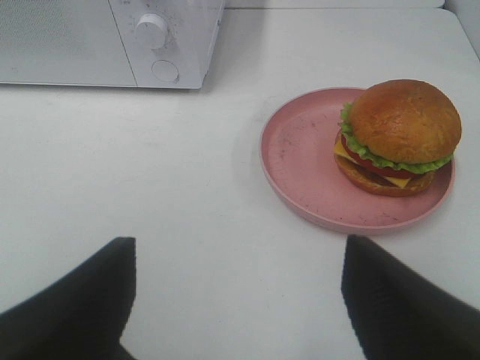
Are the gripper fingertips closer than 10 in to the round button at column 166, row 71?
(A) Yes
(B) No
B
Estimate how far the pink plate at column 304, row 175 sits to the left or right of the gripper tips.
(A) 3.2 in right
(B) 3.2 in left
A
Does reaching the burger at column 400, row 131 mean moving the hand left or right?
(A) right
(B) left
A
